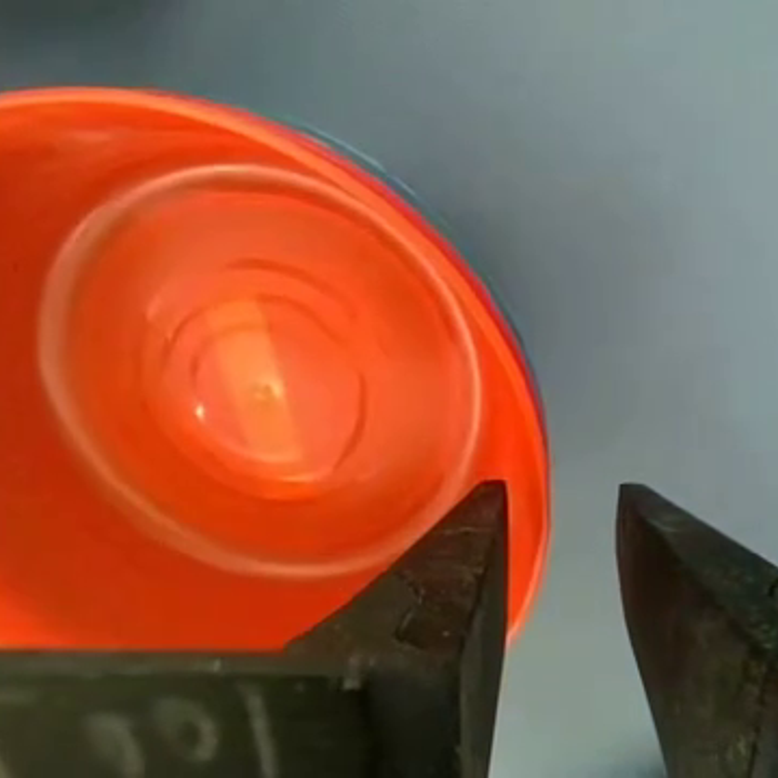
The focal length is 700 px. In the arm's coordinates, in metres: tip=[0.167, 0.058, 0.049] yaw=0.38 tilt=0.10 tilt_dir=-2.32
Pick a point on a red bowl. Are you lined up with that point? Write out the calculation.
Red bowl: pixel (191, 368)
Going straight down, the gripper lands at: (564, 389)
Offset right in the picture ≈ -0.069 m
Offset up in the picture ≈ 0.013 m
Picture right, in the arm's axes = (cos(yaw), sin(yaw)) = (cos(0.38), sin(0.38)) = (0.929, 0.371)
Picture up, in the arm's axes = (-sin(yaw), cos(yaw)) = (-0.371, 0.929)
Move = offset right × picture right + offset up × picture up = -0.069 × (0.929, 0.371) + 0.013 × (-0.371, 0.929) = (-0.069, -0.014) m
Target = tip + move = (0.167, 0.058) + (-0.069, -0.014) = (0.098, 0.044) m
Length of the move = √((-0.069)² + (-0.014)²) = 0.070 m
Lined up (within 0.02 m)? 0.070 ≥ 0.02, so no
